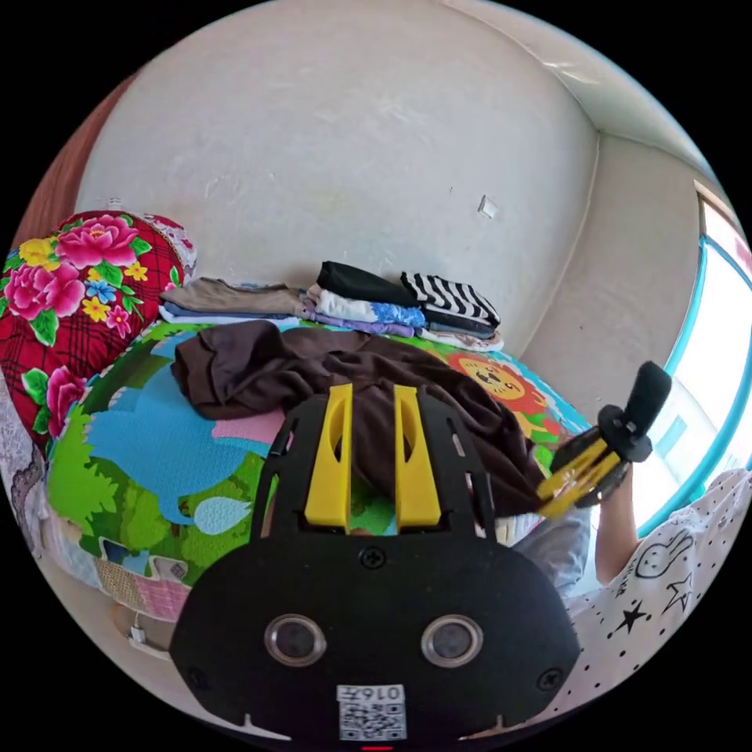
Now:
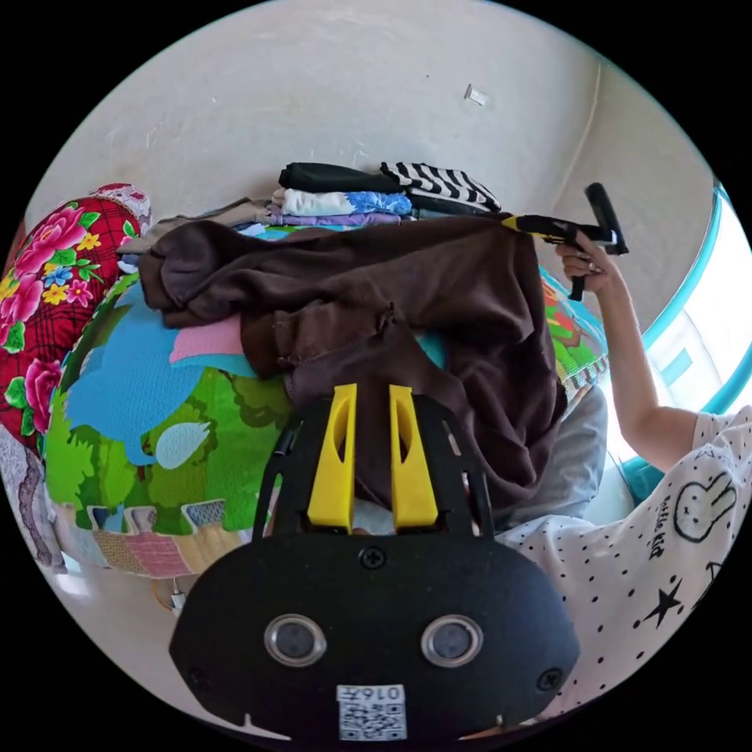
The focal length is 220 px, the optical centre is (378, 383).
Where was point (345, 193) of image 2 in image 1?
[371, 303]
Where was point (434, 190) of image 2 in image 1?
[445, 306]
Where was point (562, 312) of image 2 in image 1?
[550, 418]
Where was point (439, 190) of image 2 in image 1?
[449, 306]
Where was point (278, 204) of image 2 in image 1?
[313, 300]
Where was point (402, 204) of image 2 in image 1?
[417, 318]
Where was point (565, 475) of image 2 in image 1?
[550, 563]
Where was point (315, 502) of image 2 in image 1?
on the gripper
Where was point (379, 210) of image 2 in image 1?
[397, 322]
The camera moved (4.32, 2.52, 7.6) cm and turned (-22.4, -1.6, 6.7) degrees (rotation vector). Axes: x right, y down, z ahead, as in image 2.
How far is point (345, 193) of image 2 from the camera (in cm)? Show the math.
In image 1: (371, 303)
Lens distortion: too large to triangulate
Depth: about 50.5 cm
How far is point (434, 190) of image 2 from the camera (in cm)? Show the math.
In image 1: (445, 306)
Lens distortion: too large to triangulate
Depth: about 56.8 cm
